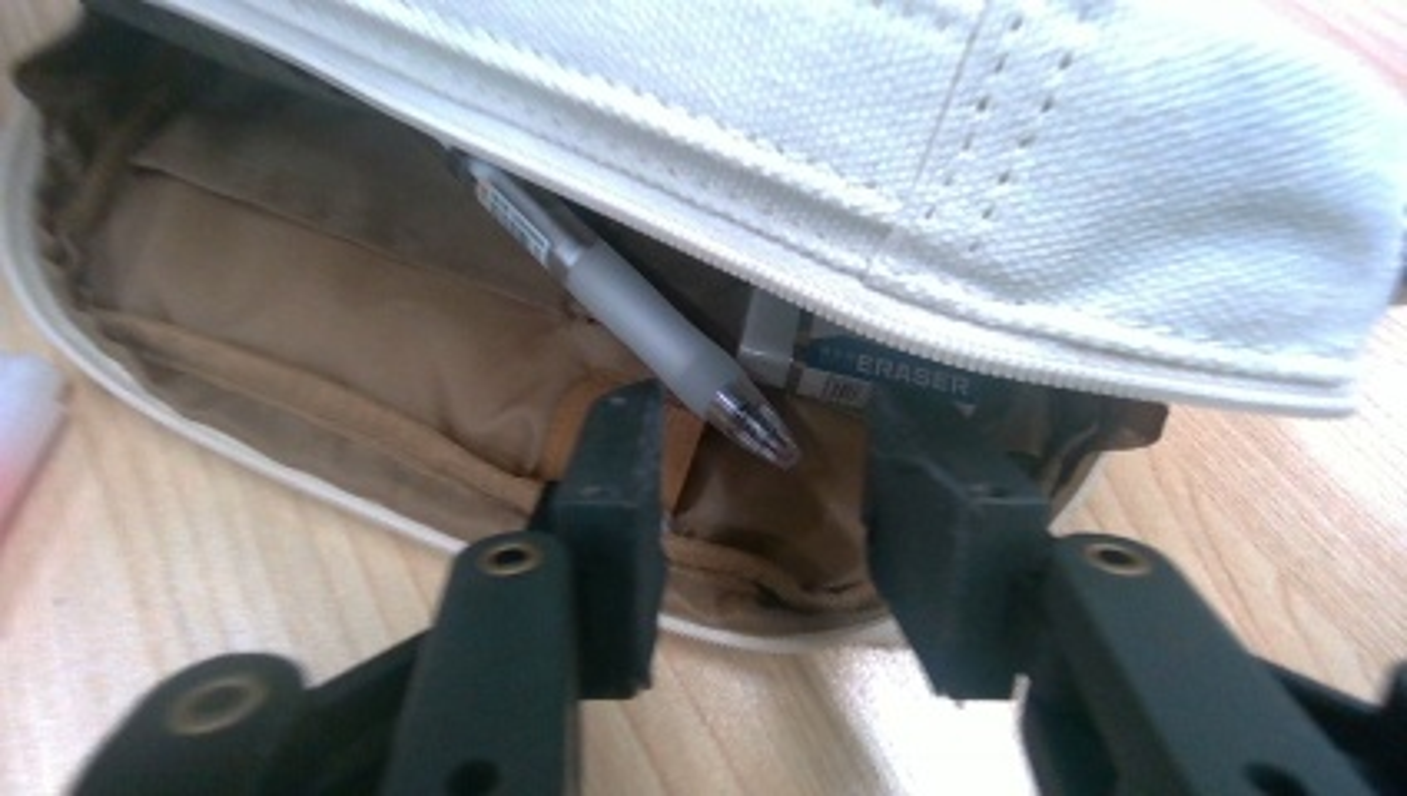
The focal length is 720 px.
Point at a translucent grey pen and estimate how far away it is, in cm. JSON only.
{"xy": [695, 369], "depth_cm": 12.4}
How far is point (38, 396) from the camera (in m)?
0.138
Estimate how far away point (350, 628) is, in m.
0.127
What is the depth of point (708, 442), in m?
0.129
